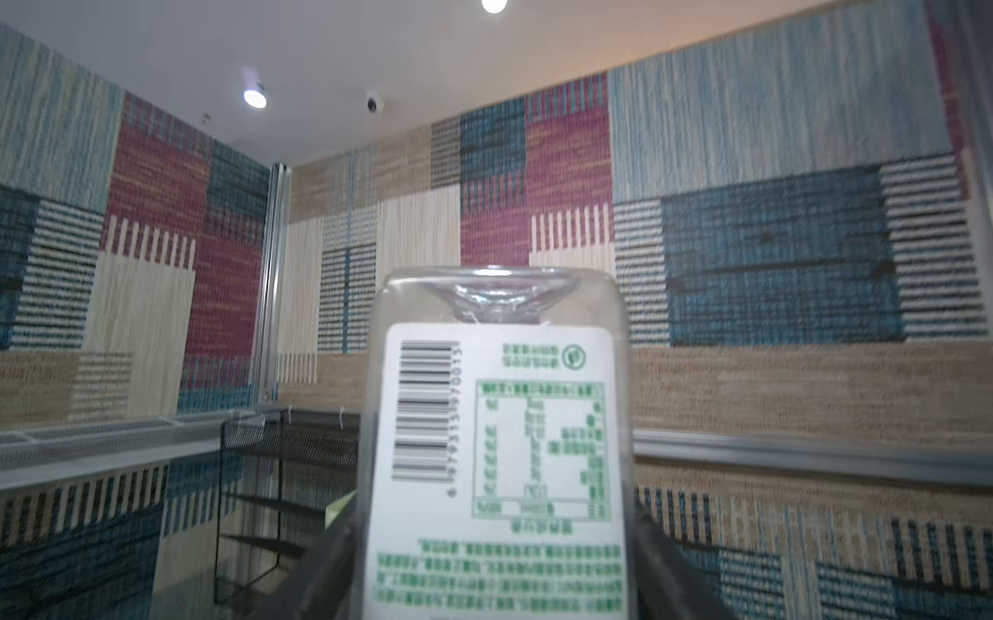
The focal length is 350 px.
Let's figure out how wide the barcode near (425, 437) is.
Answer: 1.3 cm
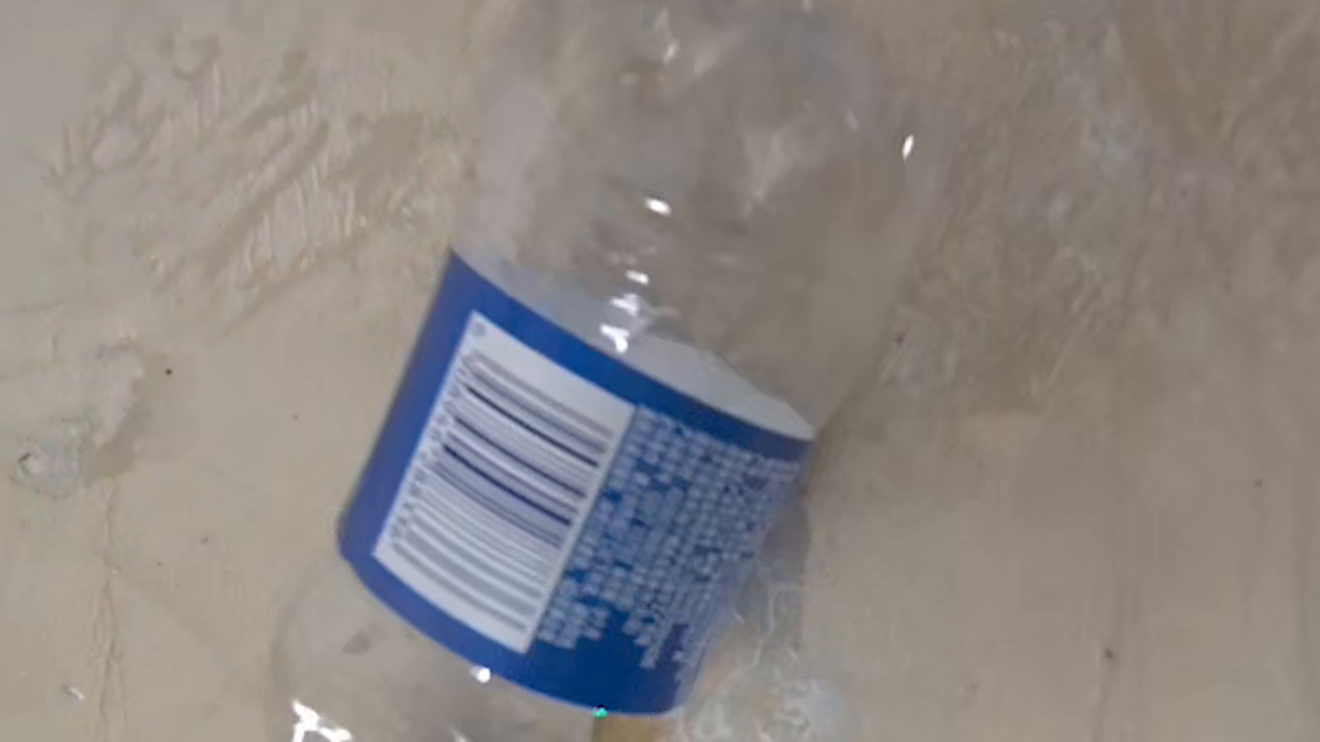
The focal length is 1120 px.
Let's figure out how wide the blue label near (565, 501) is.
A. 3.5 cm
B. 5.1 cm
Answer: B.
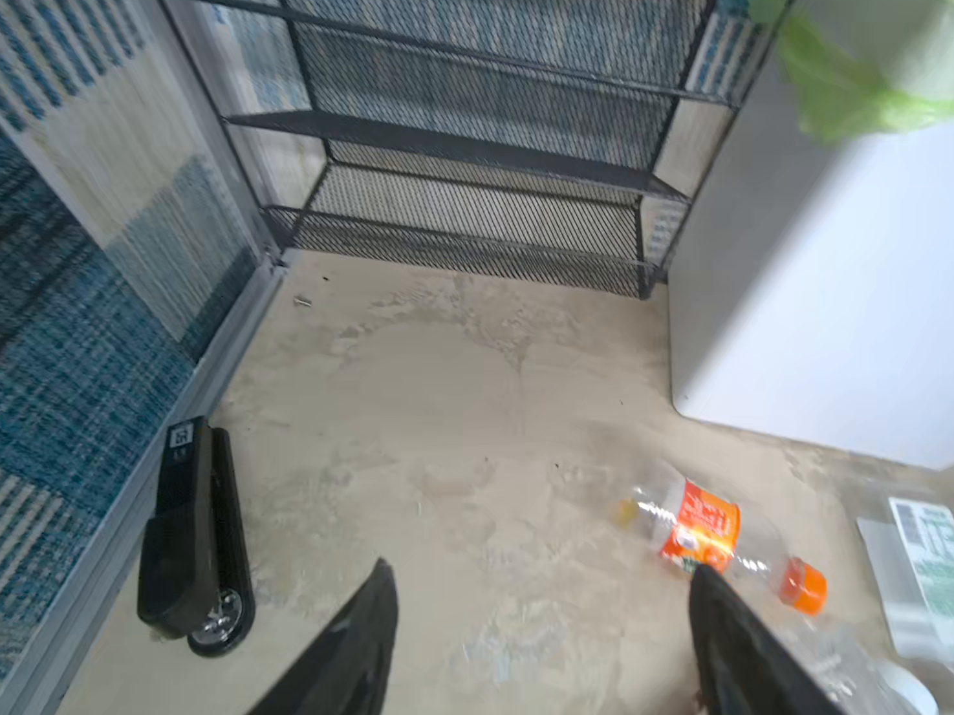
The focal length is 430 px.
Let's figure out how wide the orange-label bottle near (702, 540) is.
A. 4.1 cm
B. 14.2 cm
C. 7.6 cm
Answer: A.
